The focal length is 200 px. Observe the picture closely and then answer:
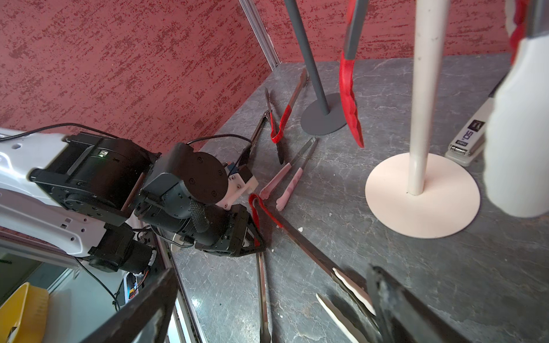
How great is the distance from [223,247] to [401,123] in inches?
15.38

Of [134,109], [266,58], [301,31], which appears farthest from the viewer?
[266,58]

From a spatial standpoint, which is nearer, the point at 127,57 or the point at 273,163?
the point at 273,163

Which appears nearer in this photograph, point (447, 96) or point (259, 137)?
point (447, 96)

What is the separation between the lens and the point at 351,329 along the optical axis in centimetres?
25.3

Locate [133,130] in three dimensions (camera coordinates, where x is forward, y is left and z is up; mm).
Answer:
(644, 472, 127)

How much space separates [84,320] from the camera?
0.492 metres

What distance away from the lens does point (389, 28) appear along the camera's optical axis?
480 millimetres

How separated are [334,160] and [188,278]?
1.287 ft

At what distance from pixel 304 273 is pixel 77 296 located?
2.282ft

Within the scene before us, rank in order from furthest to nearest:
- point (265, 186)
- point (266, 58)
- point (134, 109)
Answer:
point (266, 58)
point (134, 109)
point (265, 186)

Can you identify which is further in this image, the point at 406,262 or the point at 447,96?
the point at 447,96

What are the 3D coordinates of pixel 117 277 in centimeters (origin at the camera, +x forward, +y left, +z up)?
(51.5, 41.8, -26.3)

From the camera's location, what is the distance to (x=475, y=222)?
0.852 ft

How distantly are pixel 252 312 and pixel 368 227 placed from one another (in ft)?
0.749

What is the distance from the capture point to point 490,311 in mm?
216

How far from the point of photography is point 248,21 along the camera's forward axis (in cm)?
75.2

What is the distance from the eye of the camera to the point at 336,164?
0.409 m

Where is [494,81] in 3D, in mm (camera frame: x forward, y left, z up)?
(352, -387, 148)

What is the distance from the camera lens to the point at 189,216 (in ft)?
0.742

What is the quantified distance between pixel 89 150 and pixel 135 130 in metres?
0.523

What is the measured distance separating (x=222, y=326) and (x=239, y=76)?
774mm

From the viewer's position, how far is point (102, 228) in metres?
0.382
